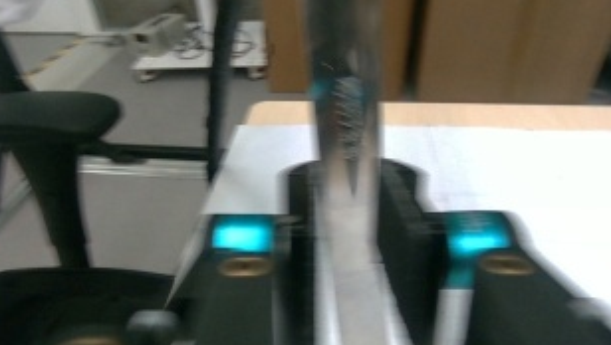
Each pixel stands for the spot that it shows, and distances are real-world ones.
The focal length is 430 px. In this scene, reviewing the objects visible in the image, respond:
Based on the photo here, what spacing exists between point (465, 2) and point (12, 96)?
6.005 ft

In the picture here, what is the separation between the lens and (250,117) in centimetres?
63.4

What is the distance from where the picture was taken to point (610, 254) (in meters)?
0.385

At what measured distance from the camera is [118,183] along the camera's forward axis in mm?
1653

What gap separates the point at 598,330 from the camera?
54mm

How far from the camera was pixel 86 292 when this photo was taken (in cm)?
58.1

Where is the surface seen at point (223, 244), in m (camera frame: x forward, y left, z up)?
(0.082, 0.016, -0.014)

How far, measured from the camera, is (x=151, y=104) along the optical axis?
227.1 centimetres

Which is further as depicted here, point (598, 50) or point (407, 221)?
point (598, 50)

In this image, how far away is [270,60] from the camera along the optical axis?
7.404 feet

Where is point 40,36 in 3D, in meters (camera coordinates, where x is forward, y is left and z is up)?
(3.292, 2.029, 1.040)

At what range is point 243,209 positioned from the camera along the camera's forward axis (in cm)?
45.0

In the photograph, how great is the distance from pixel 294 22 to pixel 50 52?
1911mm

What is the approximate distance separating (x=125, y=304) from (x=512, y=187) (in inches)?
18.03

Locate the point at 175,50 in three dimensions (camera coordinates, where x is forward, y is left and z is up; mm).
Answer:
(2710, 815, 763)

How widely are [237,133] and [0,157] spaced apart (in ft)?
4.332

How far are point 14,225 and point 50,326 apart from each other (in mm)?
1230

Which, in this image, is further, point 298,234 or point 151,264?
point 151,264

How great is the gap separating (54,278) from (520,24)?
6.837ft

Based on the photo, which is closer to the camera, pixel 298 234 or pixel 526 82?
pixel 298 234

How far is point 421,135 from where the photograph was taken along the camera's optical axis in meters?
0.564

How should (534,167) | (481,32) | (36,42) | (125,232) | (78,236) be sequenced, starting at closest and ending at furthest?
(534,167)
(78,236)
(125,232)
(481,32)
(36,42)

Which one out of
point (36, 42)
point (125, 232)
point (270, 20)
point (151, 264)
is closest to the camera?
point (151, 264)
